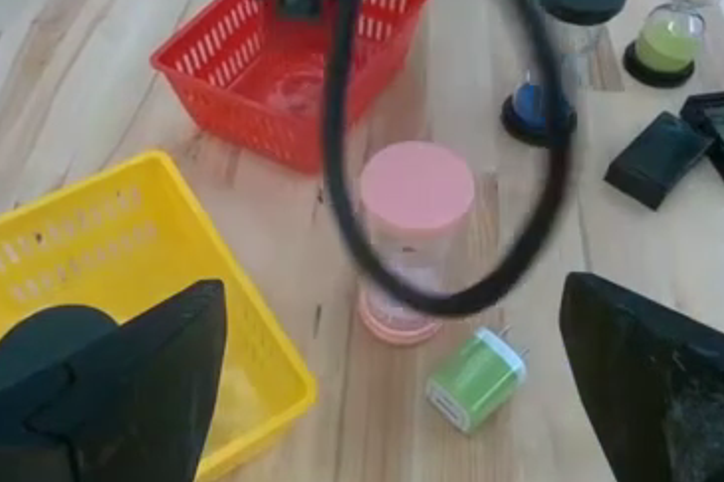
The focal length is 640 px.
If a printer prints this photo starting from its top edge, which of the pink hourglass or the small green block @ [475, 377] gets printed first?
The pink hourglass

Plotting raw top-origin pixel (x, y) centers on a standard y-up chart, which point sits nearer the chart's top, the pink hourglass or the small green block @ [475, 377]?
The small green block

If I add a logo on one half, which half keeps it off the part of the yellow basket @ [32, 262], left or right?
Right

